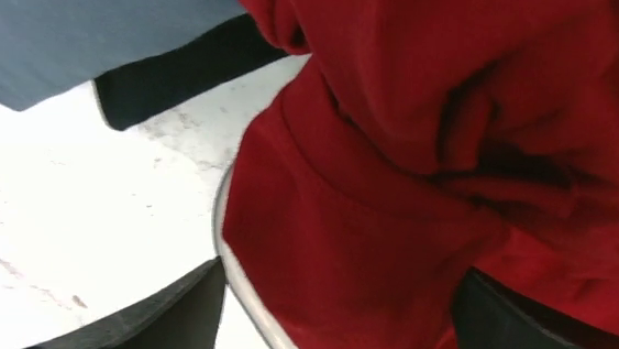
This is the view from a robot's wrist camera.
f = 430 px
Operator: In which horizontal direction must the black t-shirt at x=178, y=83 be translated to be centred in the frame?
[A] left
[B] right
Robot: [B]
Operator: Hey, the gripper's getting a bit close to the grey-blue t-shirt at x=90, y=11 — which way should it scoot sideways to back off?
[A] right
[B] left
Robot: [A]
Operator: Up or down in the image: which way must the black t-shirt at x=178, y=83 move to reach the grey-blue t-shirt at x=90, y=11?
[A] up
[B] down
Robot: [A]
